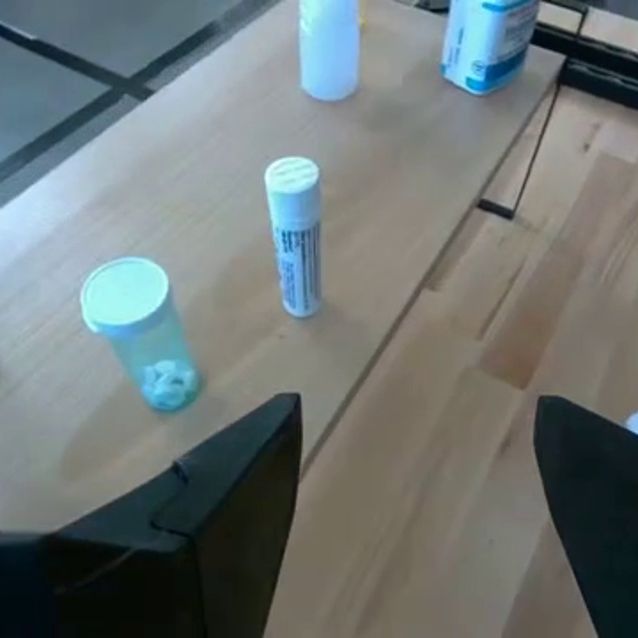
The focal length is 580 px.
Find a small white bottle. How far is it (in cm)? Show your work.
Location: (293, 171)
Opposite edges: (273, 238), (320, 235)
Apparent size = √((320 − 273)² + (238 − 235)²) = 47 px
Physical size ≈ 1.7 cm
Depth = focal length × physical size / apparent size = 580 × 1.7 / 47 = 21.0 cm
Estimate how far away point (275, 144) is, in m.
0.309
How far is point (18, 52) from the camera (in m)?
2.011
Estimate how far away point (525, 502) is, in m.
0.352
